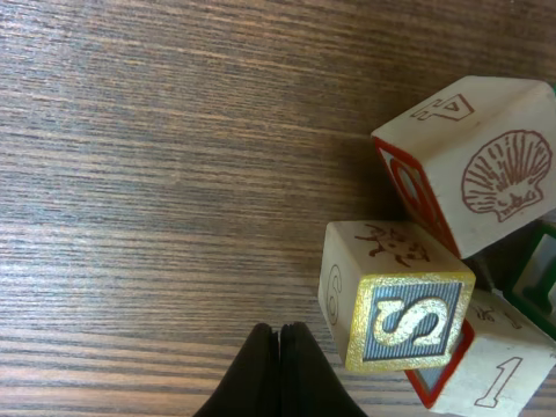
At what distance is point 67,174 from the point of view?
0.324 feet

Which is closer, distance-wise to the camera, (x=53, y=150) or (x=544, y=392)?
(x=53, y=150)

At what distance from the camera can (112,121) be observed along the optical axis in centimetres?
9.5

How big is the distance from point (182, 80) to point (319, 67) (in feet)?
0.114

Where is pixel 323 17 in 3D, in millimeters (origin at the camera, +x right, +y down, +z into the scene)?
(11, -47, 92)

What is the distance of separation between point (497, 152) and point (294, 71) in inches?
2.01

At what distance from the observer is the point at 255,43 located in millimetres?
92

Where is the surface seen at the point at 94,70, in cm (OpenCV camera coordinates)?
(-4.4, -3.3, 9.1)

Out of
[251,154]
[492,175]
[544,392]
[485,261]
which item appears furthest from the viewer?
[544,392]

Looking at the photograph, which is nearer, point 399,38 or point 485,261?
point 399,38

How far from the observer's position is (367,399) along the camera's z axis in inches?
5.62

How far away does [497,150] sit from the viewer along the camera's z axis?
7.7 cm

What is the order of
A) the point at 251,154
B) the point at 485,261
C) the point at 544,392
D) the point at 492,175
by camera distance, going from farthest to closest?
1. the point at 544,392
2. the point at 485,261
3. the point at 251,154
4. the point at 492,175

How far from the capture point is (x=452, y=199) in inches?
3.16

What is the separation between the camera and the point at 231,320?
12.2 cm

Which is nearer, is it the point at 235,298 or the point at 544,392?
the point at 235,298

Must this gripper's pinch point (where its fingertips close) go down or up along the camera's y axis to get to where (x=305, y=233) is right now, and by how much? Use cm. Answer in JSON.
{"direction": "up", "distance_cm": 2.6}

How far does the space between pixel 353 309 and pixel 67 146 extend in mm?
82

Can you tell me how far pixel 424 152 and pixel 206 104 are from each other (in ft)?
0.178

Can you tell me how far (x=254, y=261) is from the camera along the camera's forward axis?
11.5cm

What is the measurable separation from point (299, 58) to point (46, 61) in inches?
2.37

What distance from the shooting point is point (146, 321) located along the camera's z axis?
118mm

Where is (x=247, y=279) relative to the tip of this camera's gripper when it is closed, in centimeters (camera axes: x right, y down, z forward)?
(-1.0, -1.2, 2.2)

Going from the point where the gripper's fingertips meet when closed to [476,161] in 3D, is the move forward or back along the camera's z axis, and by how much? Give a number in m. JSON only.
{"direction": "back", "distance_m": 0.017}

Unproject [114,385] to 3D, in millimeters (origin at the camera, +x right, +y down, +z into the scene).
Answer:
(-55, 59, 126)

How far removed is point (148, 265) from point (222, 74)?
5.8cm

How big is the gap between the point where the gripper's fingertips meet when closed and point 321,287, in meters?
0.027
